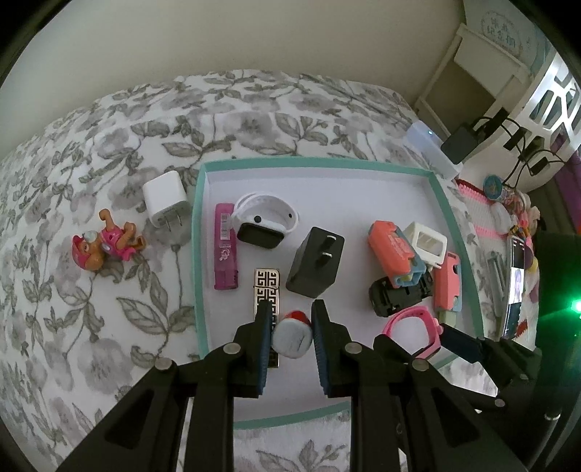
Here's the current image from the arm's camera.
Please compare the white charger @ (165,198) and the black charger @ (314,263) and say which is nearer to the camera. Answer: the black charger
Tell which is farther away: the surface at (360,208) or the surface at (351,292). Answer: the surface at (360,208)
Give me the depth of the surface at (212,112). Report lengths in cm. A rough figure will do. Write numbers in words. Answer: twenty-seven centimetres
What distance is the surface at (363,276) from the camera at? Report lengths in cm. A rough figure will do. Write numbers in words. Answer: twenty-one centimetres
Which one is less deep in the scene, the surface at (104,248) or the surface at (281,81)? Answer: the surface at (104,248)
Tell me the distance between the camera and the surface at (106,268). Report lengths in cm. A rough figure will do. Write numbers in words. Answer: seventeen centimetres
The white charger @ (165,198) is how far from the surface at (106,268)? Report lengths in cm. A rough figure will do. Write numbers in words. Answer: ten centimetres
